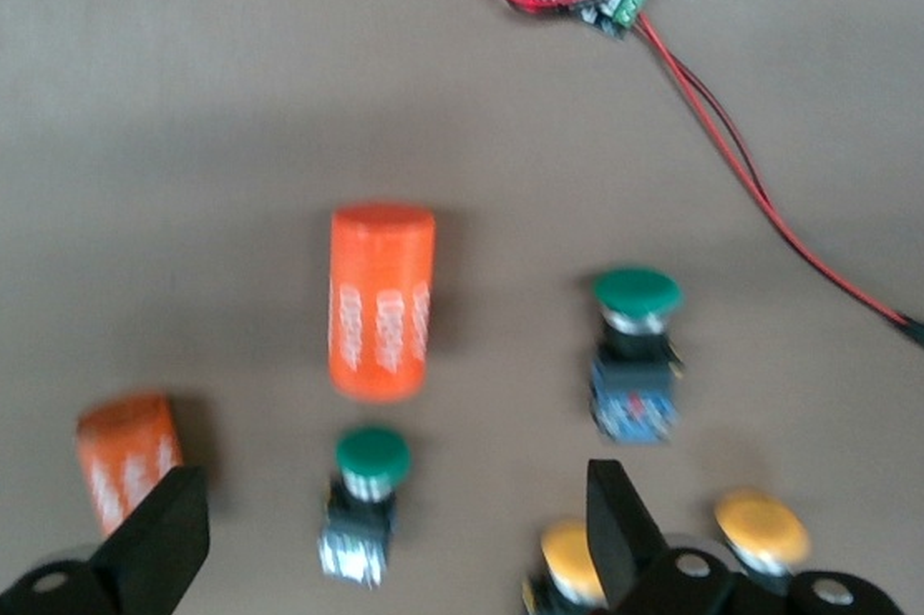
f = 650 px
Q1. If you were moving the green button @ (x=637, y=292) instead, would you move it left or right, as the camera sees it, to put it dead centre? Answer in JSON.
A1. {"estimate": "left"}

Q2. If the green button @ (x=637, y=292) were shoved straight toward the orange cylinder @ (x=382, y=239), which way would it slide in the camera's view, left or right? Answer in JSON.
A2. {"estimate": "left"}

